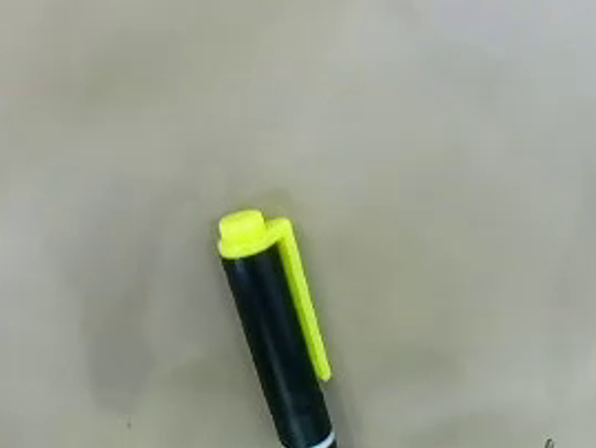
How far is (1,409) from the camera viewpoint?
0.540 ft

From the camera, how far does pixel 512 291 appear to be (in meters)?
0.155

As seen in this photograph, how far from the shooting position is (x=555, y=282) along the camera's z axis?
0.507ft

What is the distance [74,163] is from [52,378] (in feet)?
0.156

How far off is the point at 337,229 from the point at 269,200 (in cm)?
1.4

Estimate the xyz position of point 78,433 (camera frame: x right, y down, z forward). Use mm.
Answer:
(-48, 46, 166)

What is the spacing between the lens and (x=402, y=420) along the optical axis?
0.165m

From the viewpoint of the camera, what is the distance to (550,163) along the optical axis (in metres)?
0.146

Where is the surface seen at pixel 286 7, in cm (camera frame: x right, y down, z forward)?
(-0.2, -3.8, 13.8)

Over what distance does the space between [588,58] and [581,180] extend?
2.3cm

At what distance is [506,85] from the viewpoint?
0.466 feet

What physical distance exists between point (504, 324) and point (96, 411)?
87 millimetres

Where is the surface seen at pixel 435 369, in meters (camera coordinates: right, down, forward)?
(0.028, 0.029, 0.161)

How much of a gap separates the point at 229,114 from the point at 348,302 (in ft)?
0.142

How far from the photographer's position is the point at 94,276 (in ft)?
0.506

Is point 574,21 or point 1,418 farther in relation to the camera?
point 1,418

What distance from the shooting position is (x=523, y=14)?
13.8 cm

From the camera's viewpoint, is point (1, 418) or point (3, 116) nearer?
point (3, 116)

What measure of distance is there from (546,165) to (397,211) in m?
0.030

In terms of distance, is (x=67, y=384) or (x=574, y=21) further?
(x=67, y=384)

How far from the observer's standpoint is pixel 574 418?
16.5 cm
